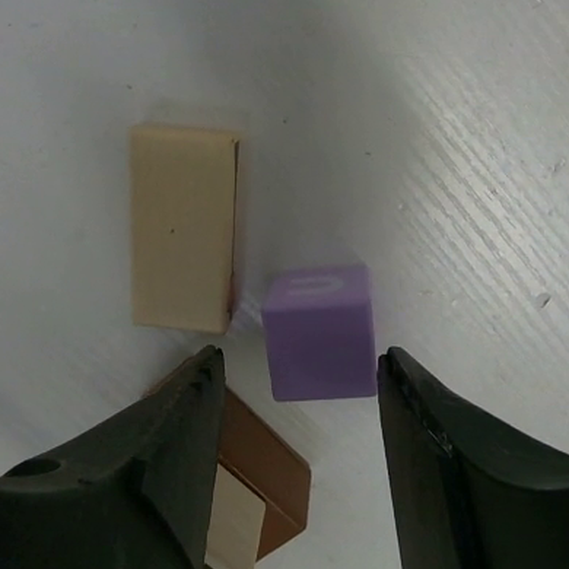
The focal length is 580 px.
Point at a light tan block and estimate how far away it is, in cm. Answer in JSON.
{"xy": [184, 226], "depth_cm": 16.3}
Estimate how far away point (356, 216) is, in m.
0.173
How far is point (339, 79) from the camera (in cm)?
16.1
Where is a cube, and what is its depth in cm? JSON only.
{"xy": [318, 331], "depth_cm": 15.4}
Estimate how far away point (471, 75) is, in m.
0.159
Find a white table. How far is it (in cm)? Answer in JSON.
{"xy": [9, 62], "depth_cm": 16.5}
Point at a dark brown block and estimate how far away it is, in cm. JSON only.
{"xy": [272, 467], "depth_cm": 18.3}
